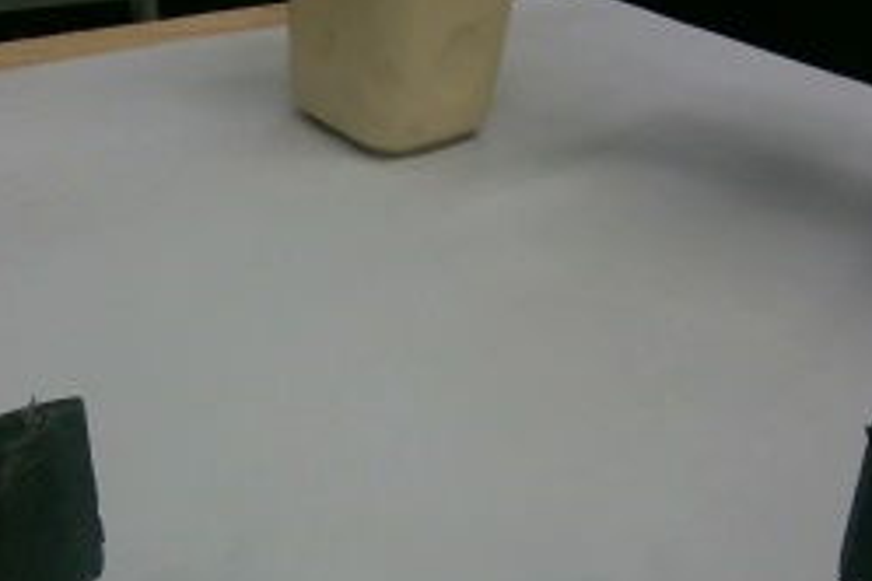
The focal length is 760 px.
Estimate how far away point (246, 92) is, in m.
0.399
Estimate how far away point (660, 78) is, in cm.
48.8
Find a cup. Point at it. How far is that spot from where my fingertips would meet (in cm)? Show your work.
Where the fingertips would meet: pixel (464, 453), depth ≈ 11.4 cm
Cup: pixel (400, 64), depth ≈ 32.3 cm
Ahead = object depth - fingertip depth = 32.3 - 11.4 = 20.9 cm
Right of the fingertips ≈ -0.9 cm
Down from the fingertips ≈ -15.2 cm
Total distance = sqrt(ahead^2 + right^2 + down^2) = sqrt(20.9^2 + (-0.9)^2 + (-15.2)^2) = 25.9 cm
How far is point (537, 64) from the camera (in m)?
0.482
